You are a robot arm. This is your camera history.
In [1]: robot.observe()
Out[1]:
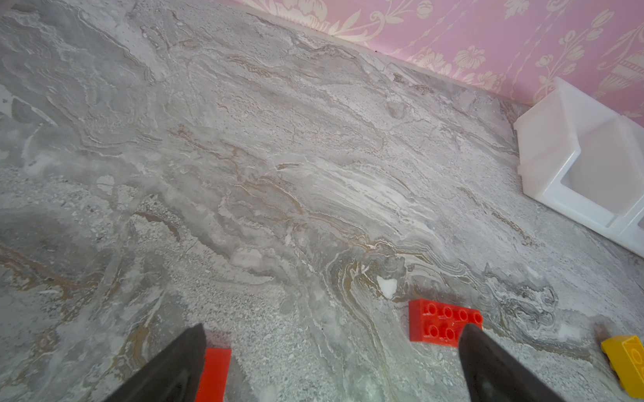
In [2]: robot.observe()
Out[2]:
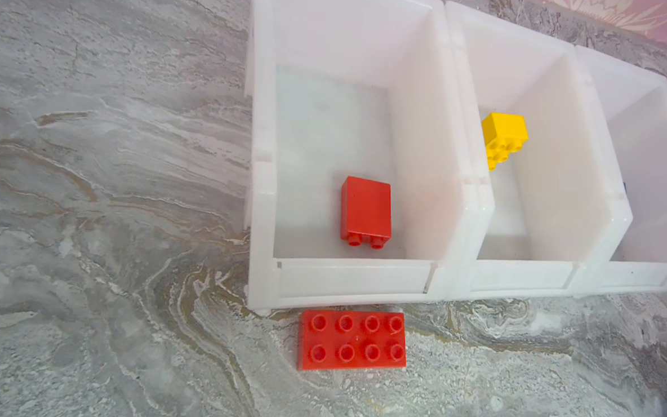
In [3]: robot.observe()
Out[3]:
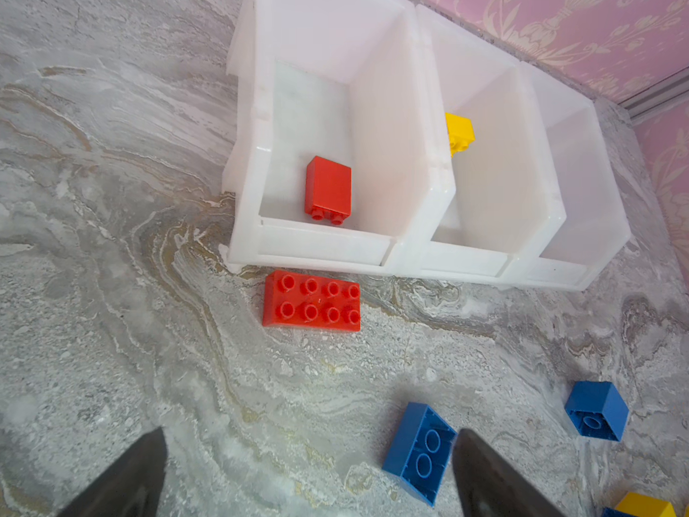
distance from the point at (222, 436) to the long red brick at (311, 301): 3.5 inches
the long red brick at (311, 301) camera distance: 8.5 inches
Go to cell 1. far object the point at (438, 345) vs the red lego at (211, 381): the point at (438, 345)
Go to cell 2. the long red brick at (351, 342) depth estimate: 8.7 inches
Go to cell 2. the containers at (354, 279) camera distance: 8.4 inches
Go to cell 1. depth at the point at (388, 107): 13.7 inches
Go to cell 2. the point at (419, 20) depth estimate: 10.3 inches
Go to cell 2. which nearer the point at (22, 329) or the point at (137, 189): the point at (22, 329)
